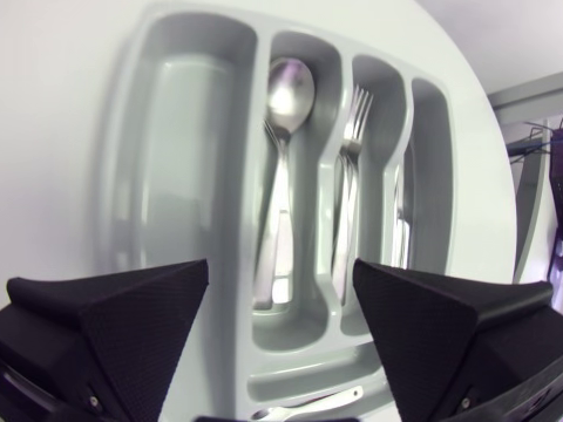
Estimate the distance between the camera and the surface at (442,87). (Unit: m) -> 0.21 metres
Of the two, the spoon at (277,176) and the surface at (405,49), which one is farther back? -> The surface at (405,49)
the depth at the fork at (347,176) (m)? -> 0.23 metres
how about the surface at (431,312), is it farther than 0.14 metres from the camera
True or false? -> False
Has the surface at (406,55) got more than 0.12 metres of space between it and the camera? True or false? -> True
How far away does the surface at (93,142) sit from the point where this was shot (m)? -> 0.16 metres
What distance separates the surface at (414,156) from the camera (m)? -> 0.26 metres
